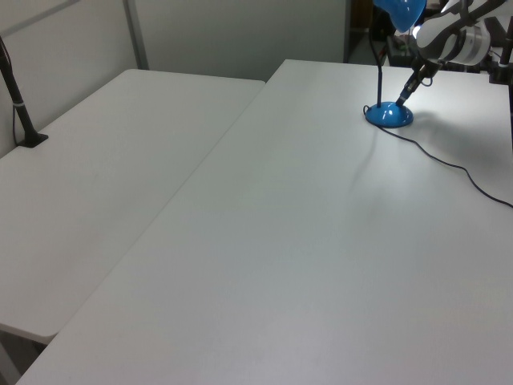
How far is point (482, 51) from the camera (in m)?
1.170
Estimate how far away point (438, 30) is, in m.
1.128
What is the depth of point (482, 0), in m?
1.029
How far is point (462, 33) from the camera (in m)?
1.143
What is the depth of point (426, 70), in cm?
132.8
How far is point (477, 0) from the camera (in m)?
1.039
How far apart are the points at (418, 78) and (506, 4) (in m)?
0.363
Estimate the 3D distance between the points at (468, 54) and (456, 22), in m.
0.114
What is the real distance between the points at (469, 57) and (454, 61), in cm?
3.5
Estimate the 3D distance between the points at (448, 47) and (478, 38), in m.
0.079
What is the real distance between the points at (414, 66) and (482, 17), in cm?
30.3
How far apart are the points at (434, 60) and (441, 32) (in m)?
0.182
